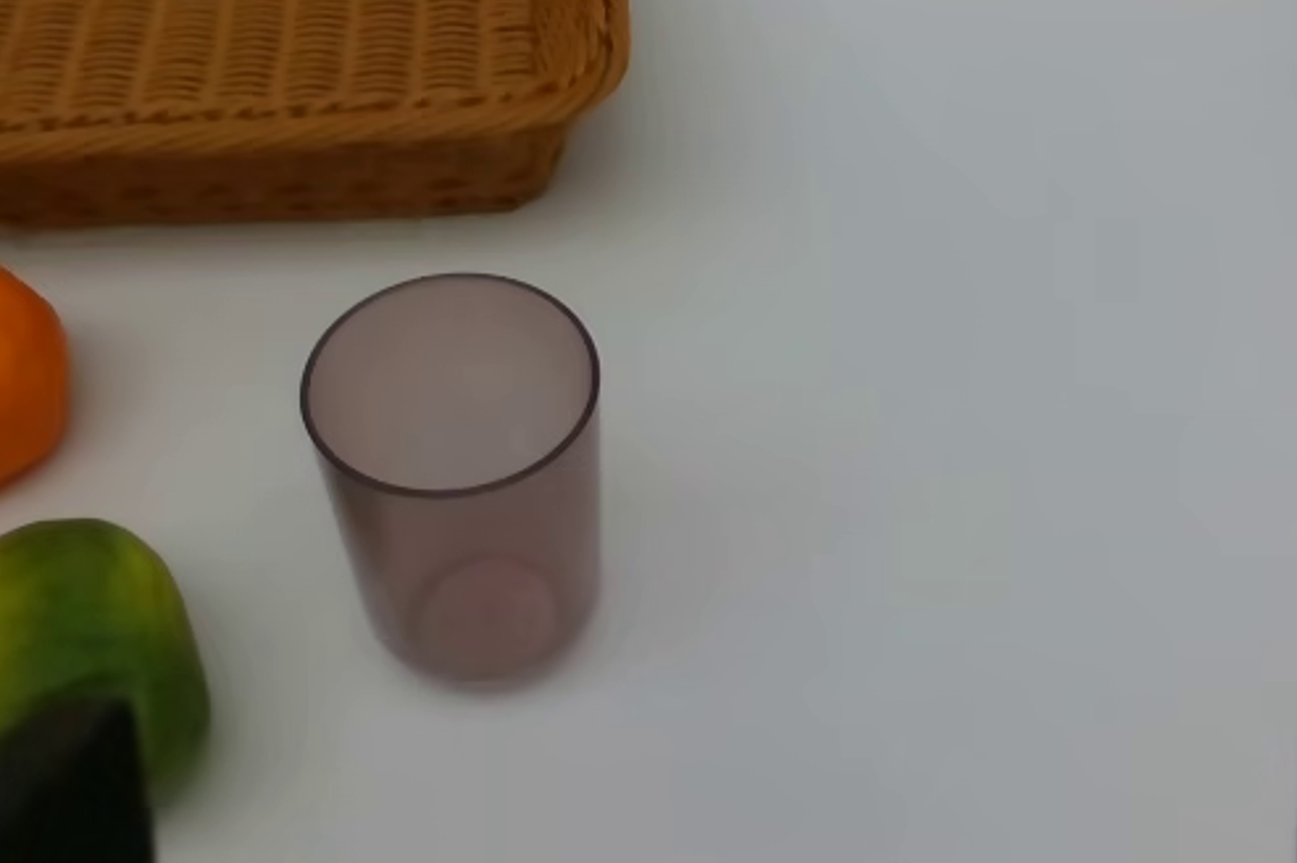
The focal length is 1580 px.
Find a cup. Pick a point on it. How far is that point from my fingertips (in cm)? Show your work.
Where the fingertips would meet: pixel (730, 762), depth ≈ 12.0 cm
Cup: pixel (448, 395), depth ≈ 40.8 cm
Ahead = object depth − fingertip depth = 40.8 − 12.0 = 28.8 cm
Right of the fingertips ≈ -6.1 cm
Down from the fingertips ≈ -2.0 cm
Total distance = √(ahead² + right² + down²) = √(28.8² + (-6.1)² + (-2.0)²) = 29.5 cm
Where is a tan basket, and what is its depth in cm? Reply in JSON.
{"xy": [343, 3], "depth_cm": 64.7}
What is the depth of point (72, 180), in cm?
51.0
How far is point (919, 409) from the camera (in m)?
0.50
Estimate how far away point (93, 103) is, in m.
0.60
